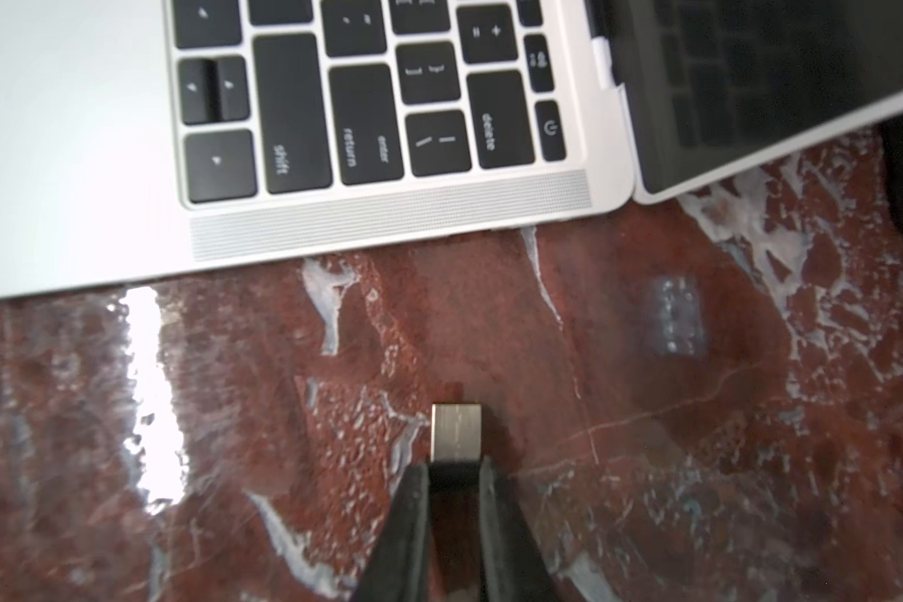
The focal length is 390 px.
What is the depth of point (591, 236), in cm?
11.7
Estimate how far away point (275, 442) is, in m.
0.10
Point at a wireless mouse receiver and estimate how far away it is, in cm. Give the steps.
Location: (456, 430)
Edge pixels: (431, 433), (481, 433)
Apparent size = 481 - 431 = 50 px
Physical size ≈ 1.3 cm
Depth = focal length * physical size / apparent size = 390 * 1.3 / 50 = 10.1 cm
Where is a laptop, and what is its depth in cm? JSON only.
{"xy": [31, 133], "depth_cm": 9.2}
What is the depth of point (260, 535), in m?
0.10
